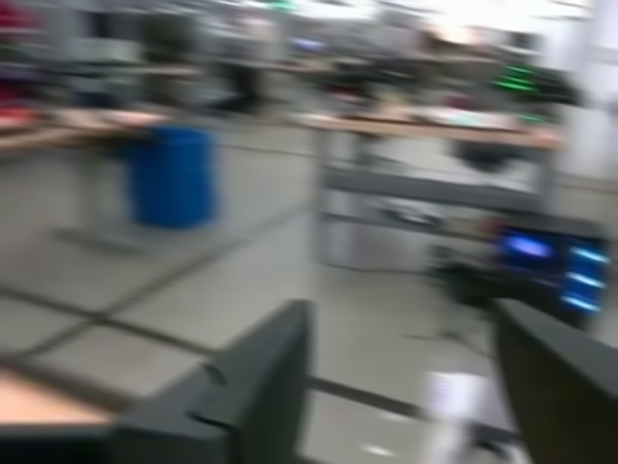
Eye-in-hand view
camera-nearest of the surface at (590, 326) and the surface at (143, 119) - The surface at (590, 326)
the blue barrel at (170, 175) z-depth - 10.9 feet
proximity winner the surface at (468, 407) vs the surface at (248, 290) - The surface at (468, 407)
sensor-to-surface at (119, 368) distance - 6.8 feet
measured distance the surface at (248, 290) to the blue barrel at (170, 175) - 3.5 feet
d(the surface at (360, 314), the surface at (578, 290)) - 3.2 feet
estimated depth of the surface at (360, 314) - 7.9 feet
